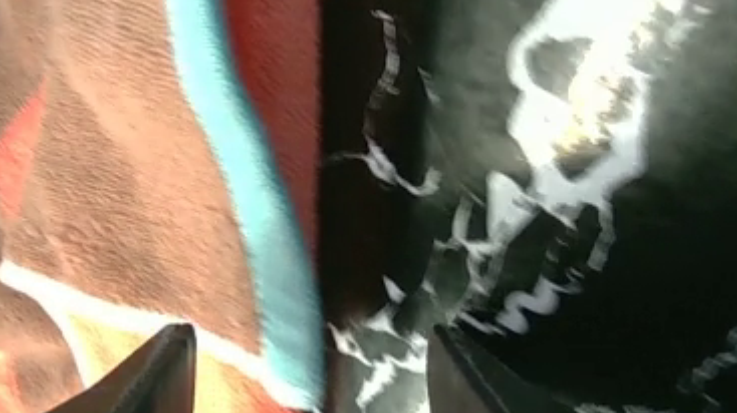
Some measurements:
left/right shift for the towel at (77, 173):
5.5 cm to the left
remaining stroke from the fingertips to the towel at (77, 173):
5.0 cm
